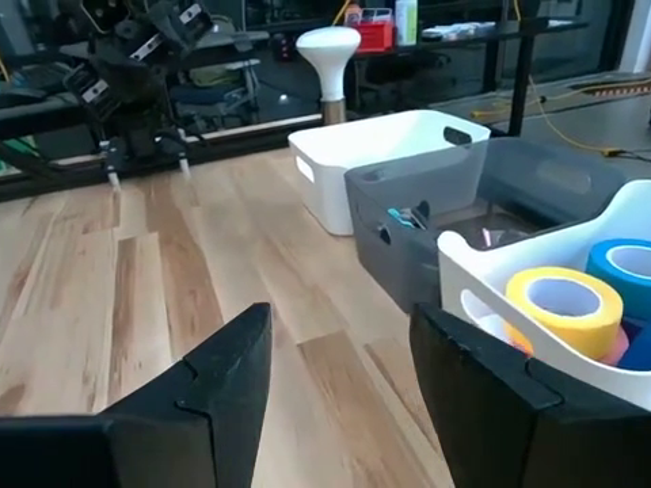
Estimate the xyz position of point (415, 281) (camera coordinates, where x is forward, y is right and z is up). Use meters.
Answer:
(0.321, 0.065, -0.027)

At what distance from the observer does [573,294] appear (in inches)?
10.57

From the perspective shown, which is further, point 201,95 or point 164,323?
point 201,95

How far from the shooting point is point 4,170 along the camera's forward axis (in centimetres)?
67.9

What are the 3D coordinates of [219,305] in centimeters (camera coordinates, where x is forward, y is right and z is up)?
(36.7, -9.0, -5.2)

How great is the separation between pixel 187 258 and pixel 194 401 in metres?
0.399

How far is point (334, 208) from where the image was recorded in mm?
441

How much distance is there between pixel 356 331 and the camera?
1.077 ft

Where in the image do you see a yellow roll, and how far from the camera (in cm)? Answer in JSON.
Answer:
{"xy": [562, 309], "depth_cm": 26.6}

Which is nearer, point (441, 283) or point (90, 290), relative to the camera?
point (441, 283)

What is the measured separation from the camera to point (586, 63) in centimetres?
458.7

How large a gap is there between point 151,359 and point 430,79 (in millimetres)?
4134

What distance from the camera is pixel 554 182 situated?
41.2 centimetres

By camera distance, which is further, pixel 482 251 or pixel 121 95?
pixel 121 95

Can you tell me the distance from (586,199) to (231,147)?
20.47 inches

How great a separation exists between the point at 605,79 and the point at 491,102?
140.9 cm

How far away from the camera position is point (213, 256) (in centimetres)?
43.9

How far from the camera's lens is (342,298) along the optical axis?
365mm
